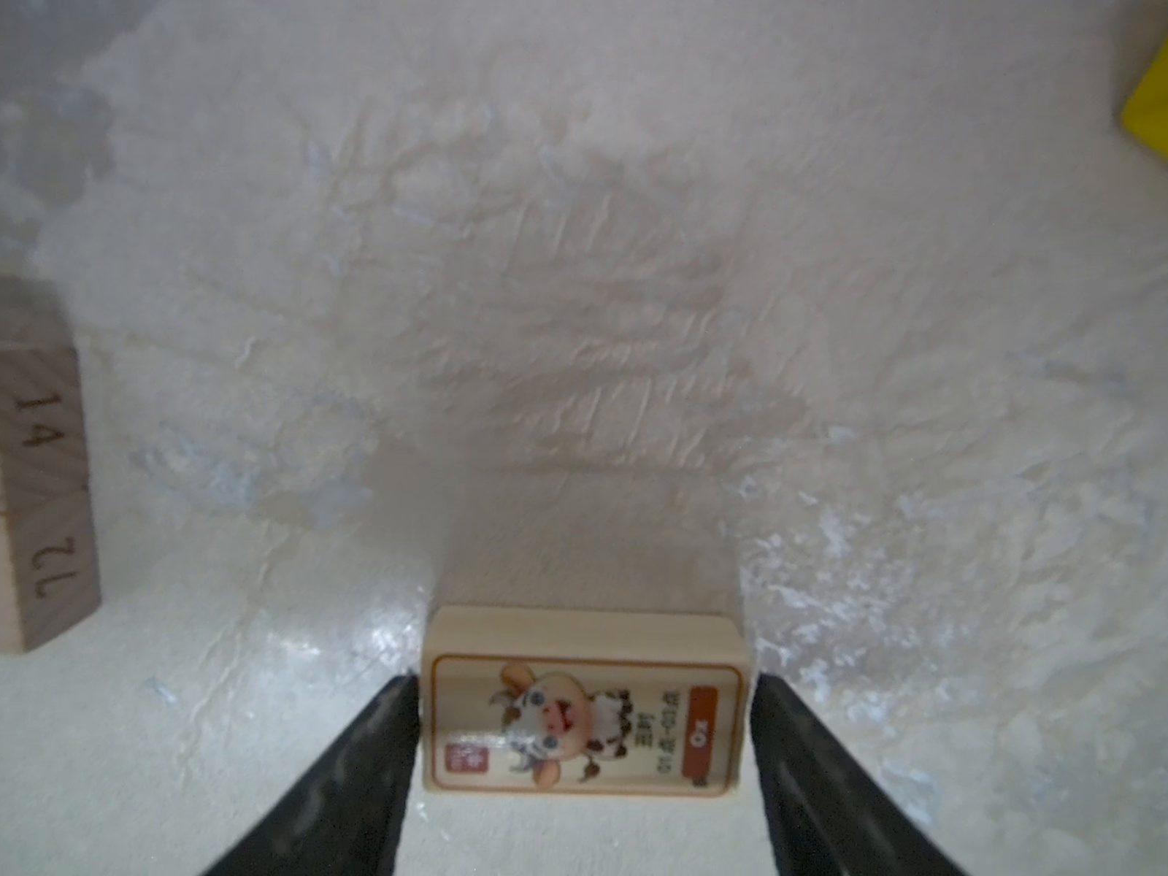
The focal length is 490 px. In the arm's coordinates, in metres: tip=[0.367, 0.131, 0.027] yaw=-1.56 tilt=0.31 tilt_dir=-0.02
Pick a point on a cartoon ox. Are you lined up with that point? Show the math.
Cartoon ox: at (558, 722)
Where the gripper would land: (580, 712)
Error right in the image ≈ -0.004 m
Error up in the image ≈ 0.002 m
Image right, in the arm's axes = (cos(yaw), sin(yaw)) = (cos(-1.56), sin(-1.56)) = (0.011, -1.000)
Image up, in the arm's axes = (-sin(yaw), cos(yaw)) = (1.000, 0.011)
Move = error right × image right + error up × image up = -0.004 × (0.011, -1.000) + 0.002 × (1.000, 0.011) = (0.002, 0.004) m
Goal = tip + move = (0.367, 0.131) + (0.002, 0.004) = (0.369, 0.135) m
Distance to move = √(0.002² + 0.004²) = 0.004 m
Lined up (within 0.02 m)? 0.004 < 0.02, so yes
